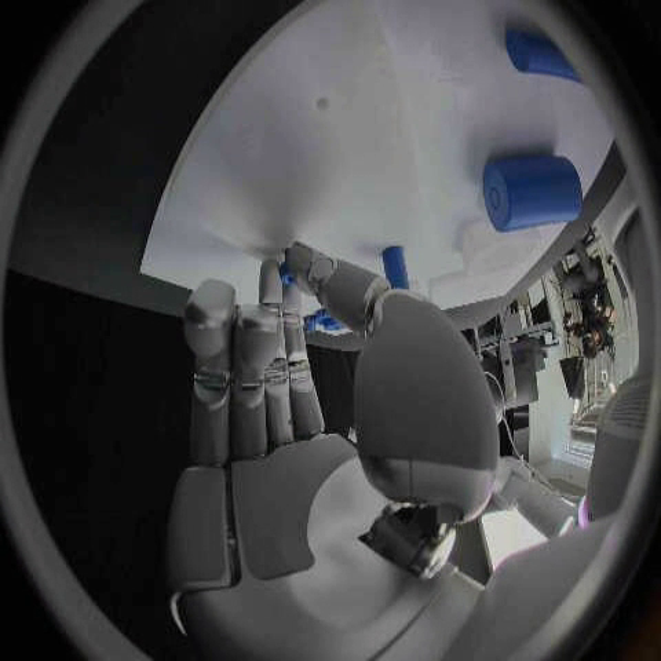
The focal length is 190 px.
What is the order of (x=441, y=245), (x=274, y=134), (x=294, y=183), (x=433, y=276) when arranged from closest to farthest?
(x=274, y=134), (x=294, y=183), (x=441, y=245), (x=433, y=276)

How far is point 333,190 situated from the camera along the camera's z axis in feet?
0.27

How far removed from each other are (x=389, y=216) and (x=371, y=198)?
1.8cm

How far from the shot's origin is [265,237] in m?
0.11

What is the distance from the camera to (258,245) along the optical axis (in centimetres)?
11.4

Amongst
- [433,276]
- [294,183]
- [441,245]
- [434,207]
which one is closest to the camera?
[294,183]

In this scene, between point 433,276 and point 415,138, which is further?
point 433,276

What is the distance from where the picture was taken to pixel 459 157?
67 mm

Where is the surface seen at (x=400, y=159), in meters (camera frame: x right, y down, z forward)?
(0.034, -0.062, 0.066)

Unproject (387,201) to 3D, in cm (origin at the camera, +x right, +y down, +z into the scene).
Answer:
(3.4, -5.6, 8.8)

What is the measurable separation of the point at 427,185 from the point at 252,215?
10.1 cm

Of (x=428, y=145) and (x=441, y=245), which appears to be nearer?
(x=428, y=145)

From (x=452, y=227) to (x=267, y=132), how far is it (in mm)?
140

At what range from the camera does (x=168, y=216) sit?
3.09 inches

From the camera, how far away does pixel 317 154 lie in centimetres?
6.4

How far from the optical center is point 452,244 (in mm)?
138

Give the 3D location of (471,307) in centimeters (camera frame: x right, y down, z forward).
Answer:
(33.3, -4.1, 34.4)

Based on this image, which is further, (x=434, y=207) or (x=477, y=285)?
(x=477, y=285)

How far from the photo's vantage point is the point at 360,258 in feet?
0.45

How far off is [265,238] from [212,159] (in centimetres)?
5.4

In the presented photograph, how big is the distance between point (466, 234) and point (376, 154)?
0.11 meters

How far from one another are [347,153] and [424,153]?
0.142 feet

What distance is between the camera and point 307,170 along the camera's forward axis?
0.228 feet
